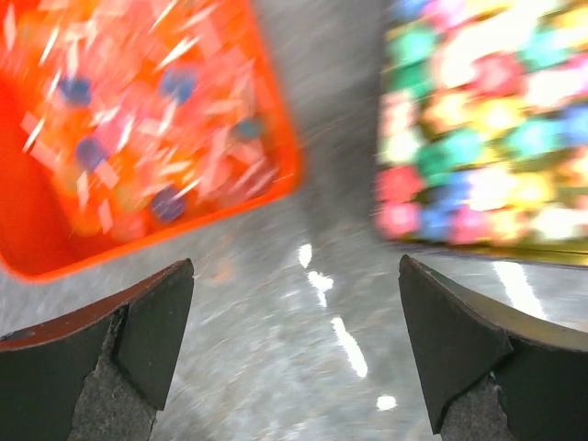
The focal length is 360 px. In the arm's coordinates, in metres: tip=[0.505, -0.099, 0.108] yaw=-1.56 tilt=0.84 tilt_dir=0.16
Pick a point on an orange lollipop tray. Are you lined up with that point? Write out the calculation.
Orange lollipop tray: at (39, 248)
Spot straight below the gripper: (320, 241)
Offset right in the picture ~ -0.186 m
Offset up in the picture ~ -0.003 m
Picture right, in the arm's axes = (cos(yaw), sin(yaw)) = (cos(-1.56), sin(-1.56)) = (0.011, -1.000)
Picture up, in the arm's axes = (-sin(yaw), cos(yaw)) = (1.000, 0.011)
Move = offset right * picture right + offset up * picture up = -0.186 * (0.011, -1.000) + (-0.003) * (1.000, 0.011) = (-0.005, 0.186) m
Goal = tip + move = (0.505, -0.099) + (-0.005, 0.186) = (0.500, 0.087) m
Distance to move = sqrt((-0.005)**2 + 0.186**2) = 0.186 m
Lined up (within 0.02 m)? 0.186 >= 0.02, so no
